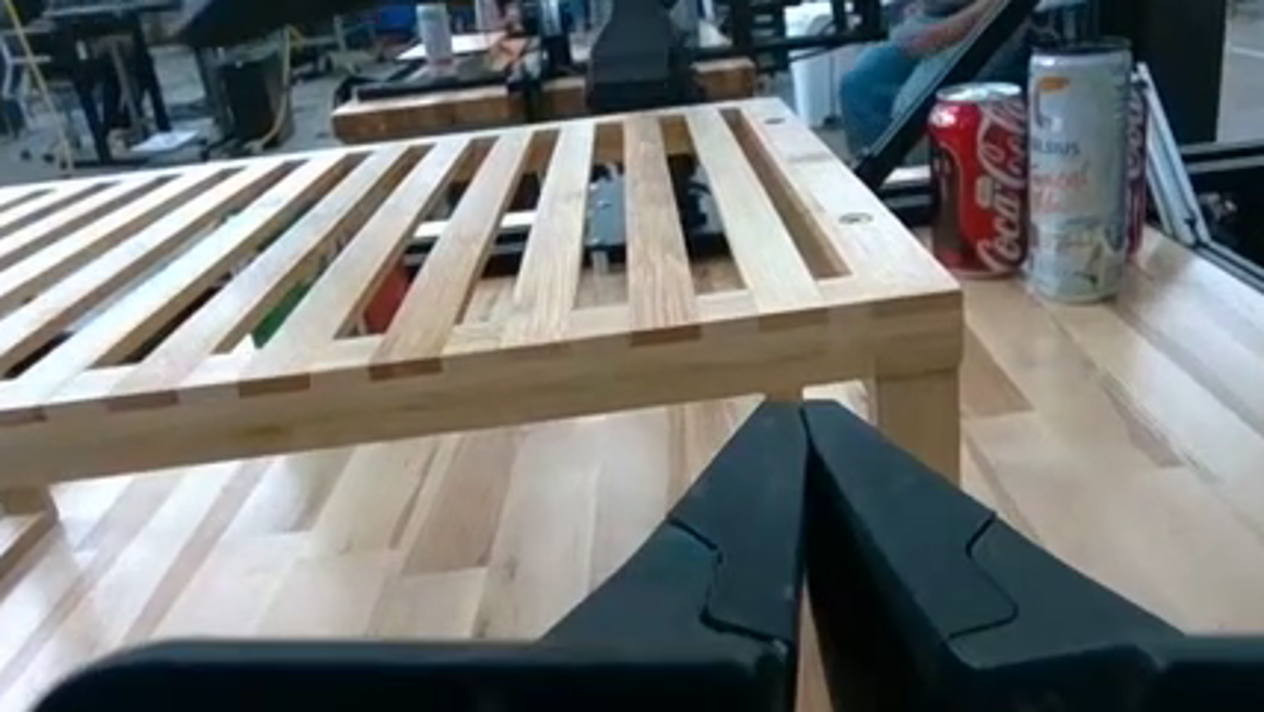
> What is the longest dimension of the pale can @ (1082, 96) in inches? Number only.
6.2
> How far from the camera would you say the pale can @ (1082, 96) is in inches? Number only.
22.0
